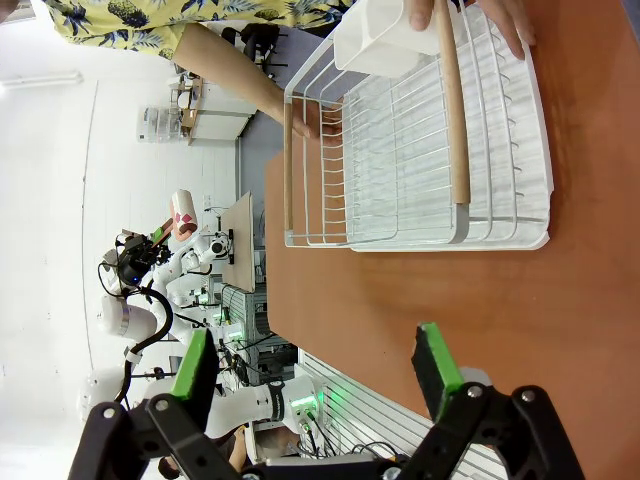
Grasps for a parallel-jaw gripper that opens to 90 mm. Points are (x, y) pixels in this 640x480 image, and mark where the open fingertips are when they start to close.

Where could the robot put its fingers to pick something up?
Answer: [[401, 233], [401, 255]]

